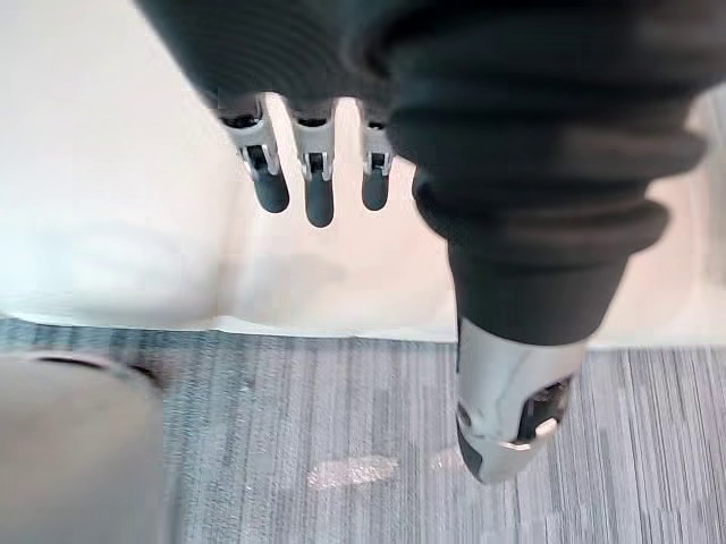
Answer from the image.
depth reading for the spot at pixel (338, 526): 56.6 centimeters
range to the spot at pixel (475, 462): 15.4 centimeters
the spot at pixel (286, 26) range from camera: 5.3 centimeters
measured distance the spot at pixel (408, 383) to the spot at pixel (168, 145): 59.5 centimeters
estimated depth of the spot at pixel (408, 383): 67.1 centimeters
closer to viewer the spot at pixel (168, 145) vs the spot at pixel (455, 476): The spot at pixel (168, 145)
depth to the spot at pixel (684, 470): 100.9 centimeters
